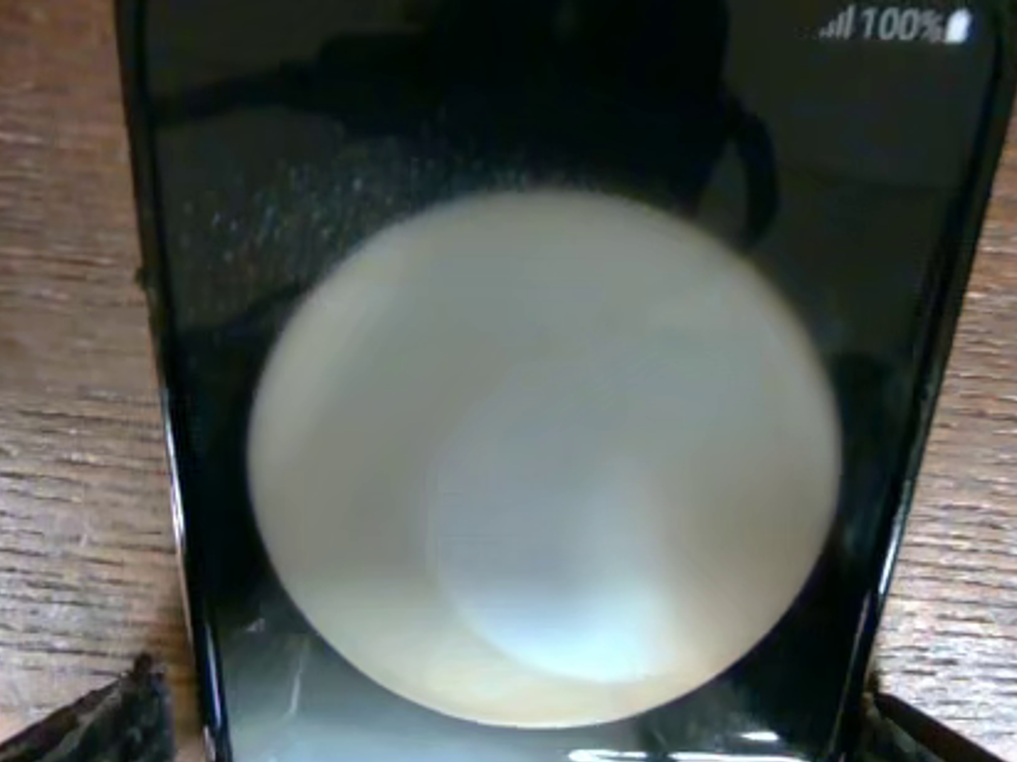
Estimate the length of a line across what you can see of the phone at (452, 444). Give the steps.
True span ≈ 7.8 cm
Endpoints: (169, 444), (921, 444)
Span in the image = 921 - 169 = 752 px
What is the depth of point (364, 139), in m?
0.072
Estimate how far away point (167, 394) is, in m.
0.082
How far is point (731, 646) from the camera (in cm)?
8.9
